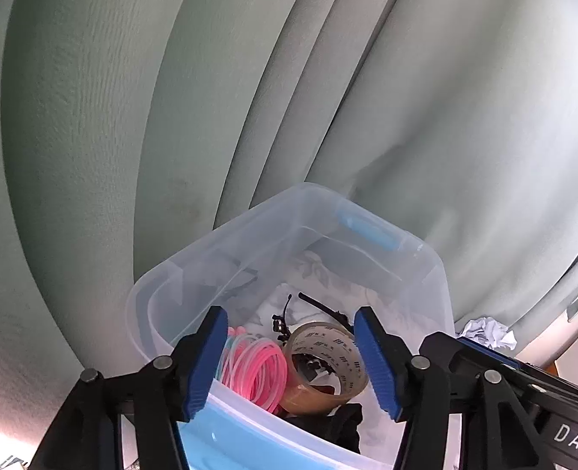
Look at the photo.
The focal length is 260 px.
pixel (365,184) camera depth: 36.0 cm
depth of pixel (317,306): 38.6 cm
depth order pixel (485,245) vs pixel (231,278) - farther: pixel (485,245)
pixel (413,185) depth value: 33.6 cm
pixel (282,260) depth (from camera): 35.8 cm
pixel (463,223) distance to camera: 31.4 cm
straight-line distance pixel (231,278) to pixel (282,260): 12.5 cm
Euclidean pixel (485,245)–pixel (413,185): 14.1 cm
